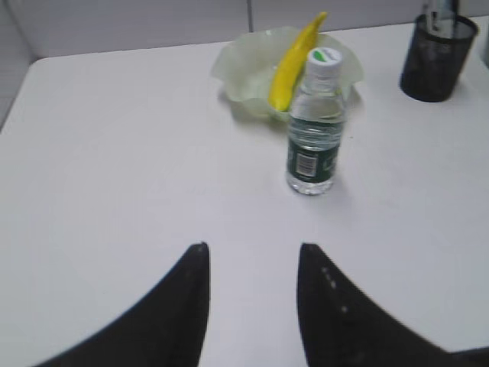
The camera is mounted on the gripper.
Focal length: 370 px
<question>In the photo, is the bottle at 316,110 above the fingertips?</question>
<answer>Yes.</answer>
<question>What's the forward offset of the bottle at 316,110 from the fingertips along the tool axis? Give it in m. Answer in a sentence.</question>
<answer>In the gripper's forward direction, the gap from the tips to the bottle at 316,110 measures 0.267 m.</answer>
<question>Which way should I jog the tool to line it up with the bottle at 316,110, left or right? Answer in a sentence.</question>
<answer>To line up with the bottle at 316,110, the gripper must shift right.</answer>
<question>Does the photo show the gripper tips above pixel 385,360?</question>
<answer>Yes.</answer>
